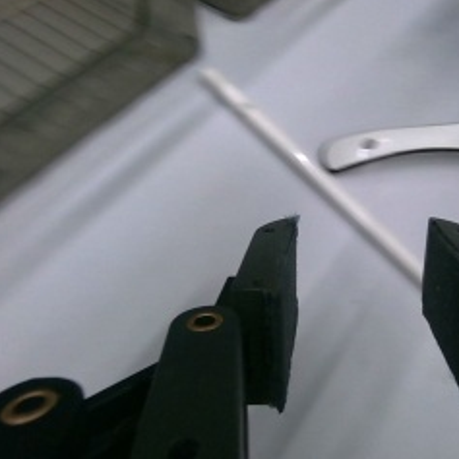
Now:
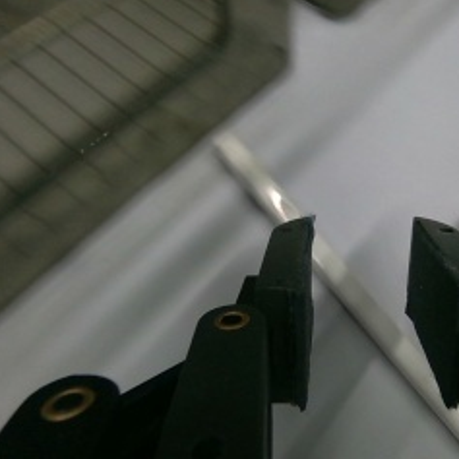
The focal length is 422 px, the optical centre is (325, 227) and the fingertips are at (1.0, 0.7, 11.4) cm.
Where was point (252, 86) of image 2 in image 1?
[170, 64]
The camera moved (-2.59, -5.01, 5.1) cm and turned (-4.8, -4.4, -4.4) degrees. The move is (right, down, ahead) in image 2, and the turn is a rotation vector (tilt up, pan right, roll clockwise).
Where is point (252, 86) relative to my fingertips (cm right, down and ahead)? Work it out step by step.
Same point in image 1: (170, 64)
Lens distortion: small
Corrected for the turn = (170, 64) rotated by (4.8, 4.4, 4.4) degrees = (215, 16)
Parallax in y = 16 - 86 = -70 px
Pixels from centre = 16 - 227 = -211 px
Depth = (focal length * move down - pixels from centre * move ahead) / parallax = (422 * (-5.01) - (-211) * 5.1) / (-70) = (-2114.22 - (-1076.1)) / (-70) = -1038.12 / (-70) = 14.8 cm
Right of the camera = (x - centre x) * depth / focal length = (252 - 325) * 14.8 / 422 = -2.6 cm
Down from the camera = (y - centre y) * depth / focal length = (86 - 227) * 14.8 / 422 = -4.9 cm
Offset = (right, down, depth) - fingertips = (-2.6, -4.9, 14.8) - (1.0, 0.7, 11.4) = (-3.6, -5.6, 3.4) cm
Would the fingertips close on that exact spot? no
